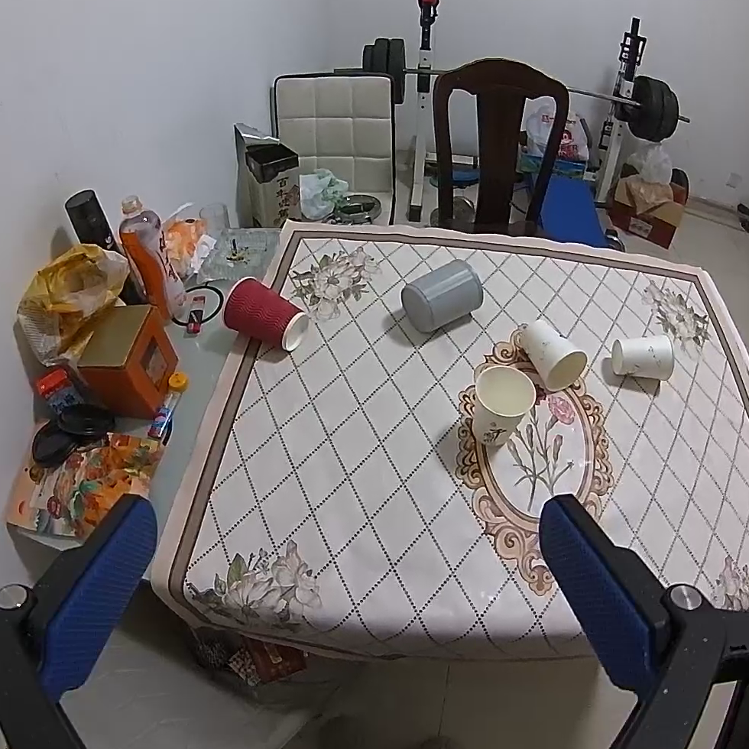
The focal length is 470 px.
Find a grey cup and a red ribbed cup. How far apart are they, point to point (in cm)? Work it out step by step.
Grey cup: pixel (449, 292), depth ≈ 64.7 cm
Red ribbed cup: pixel (254, 312), depth ≈ 64.7 cm
Offset in the image plane ≈ 27.5 cm
Depth offset = 64.7 - 64.7 = 0.0 cm
Distance = sqrt(offset in the image plane^2 + depth offset^2) = sqrt(27.5^2 + 0.0^2) = 27.5 cm
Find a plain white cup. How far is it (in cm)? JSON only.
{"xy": [556, 357], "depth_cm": 57.0}
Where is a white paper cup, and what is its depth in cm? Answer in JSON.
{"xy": [637, 357], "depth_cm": 57.8}
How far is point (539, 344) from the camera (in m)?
0.60
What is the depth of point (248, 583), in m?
0.47
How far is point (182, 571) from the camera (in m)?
0.47
